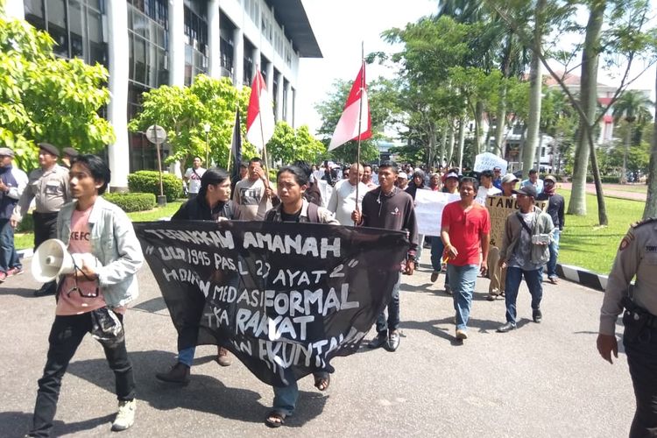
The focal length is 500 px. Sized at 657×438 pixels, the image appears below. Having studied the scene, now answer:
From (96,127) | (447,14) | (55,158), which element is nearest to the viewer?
(55,158)

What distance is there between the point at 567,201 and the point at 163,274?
80.7 ft

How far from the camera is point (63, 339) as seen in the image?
2.92 meters

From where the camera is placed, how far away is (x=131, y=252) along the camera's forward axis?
9.80ft

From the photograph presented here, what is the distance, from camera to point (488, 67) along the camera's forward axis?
24.5m

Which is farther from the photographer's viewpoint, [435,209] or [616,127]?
[616,127]

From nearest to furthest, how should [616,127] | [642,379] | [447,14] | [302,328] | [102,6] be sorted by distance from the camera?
[642,379] < [302,328] < [616,127] < [102,6] < [447,14]

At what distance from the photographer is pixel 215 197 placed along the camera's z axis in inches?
160

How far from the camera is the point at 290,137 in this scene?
1598 inches

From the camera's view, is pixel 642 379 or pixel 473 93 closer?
pixel 642 379

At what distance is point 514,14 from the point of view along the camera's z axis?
10.8m

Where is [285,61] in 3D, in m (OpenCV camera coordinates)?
(-4.66, -16.90, 53.97)

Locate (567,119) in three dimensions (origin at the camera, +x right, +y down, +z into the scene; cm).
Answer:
(1781, -742, 3747)

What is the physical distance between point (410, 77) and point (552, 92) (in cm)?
669

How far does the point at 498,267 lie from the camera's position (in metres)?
6.43

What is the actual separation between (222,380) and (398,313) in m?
1.78

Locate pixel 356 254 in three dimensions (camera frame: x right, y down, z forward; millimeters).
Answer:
(190, 244, 3461)

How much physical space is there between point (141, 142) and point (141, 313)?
65.5 ft

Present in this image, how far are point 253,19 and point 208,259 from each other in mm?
39427

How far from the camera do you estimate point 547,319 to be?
605 centimetres

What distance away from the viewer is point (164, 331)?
16.2 feet

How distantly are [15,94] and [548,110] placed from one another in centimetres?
2224
